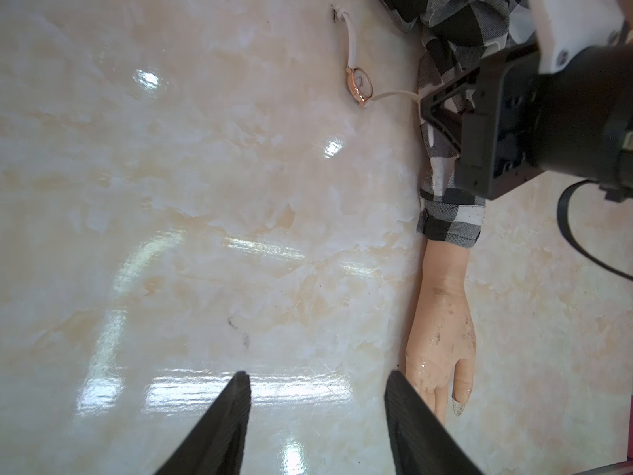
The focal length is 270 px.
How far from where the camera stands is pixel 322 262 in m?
0.250

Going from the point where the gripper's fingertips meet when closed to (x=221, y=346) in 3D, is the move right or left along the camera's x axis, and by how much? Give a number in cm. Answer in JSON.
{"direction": "left", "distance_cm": 7.9}

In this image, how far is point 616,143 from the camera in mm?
94

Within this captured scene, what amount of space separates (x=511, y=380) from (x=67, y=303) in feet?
1.595

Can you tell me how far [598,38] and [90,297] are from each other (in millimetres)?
322

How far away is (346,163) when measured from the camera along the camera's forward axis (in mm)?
258

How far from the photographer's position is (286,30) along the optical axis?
9.20 inches

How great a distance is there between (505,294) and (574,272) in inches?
6.79

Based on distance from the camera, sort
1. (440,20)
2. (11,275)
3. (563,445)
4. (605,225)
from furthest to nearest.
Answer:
(605,225) → (563,445) → (440,20) → (11,275)

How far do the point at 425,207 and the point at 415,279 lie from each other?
0.074 metres

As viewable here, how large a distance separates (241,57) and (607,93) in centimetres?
23.0

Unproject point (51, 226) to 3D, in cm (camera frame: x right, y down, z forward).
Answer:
(-17.3, -0.7, 17.7)

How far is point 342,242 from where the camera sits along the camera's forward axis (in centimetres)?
25.7

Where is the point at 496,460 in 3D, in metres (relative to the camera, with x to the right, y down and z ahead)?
(0.237, 0.274, 0.346)

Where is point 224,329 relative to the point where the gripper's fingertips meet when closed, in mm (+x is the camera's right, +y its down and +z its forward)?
(-76, 21, 122)

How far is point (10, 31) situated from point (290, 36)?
187 mm

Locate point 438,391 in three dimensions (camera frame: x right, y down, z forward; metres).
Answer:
(0.127, 0.150, 0.275)

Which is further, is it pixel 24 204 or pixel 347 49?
pixel 347 49

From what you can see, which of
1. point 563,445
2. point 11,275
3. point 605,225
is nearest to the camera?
point 11,275

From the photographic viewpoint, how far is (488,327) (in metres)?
0.337

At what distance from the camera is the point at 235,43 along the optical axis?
0.715 ft

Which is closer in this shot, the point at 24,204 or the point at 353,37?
the point at 24,204

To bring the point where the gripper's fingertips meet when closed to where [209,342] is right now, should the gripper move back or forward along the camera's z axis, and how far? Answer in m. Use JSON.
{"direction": "forward", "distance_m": 0.118}

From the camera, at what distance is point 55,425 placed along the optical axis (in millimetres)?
179

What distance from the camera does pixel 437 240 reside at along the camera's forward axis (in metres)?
0.269

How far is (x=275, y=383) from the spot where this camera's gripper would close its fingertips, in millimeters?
160

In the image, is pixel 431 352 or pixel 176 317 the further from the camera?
pixel 431 352
